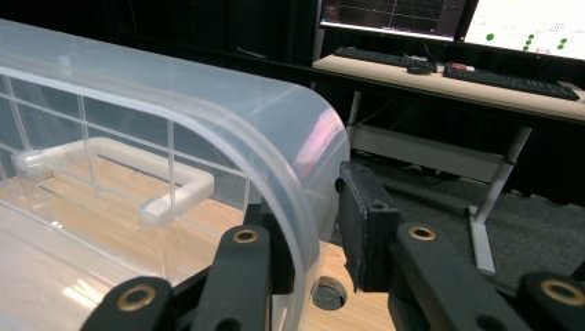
Operator: How far away from the viewer does the point at (508, 35) sit?
Robot: About 4.0 feet.
Operator: How far is the point at (491, 39) from where the picture was taken?
Robot: About 4.0 feet.
Operator: Find the real distance, not the image one, between the point at (491, 39) and the point at (246, 55).
Robot: About 3.3 feet.
Operator: What distance is there between the point at (523, 258) and the point at (359, 33)?
Robot: About 4.3 feet.
Operator: Say the depth of the point at (385, 160).
Robot: About 6.8 feet.
Operator: Which one is deeper in the image, the point at (246, 55) or the point at (523, 258)?
Robot: The point at (523, 258).
Operator: Please tell me the depth of the point at (359, 33) as seen from the camera.
Robot: About 4.6 feet.
Operator: Is the separation between the point at (395, 218) and the camera under 0.53 feet? Return a boolean.
Robot: True
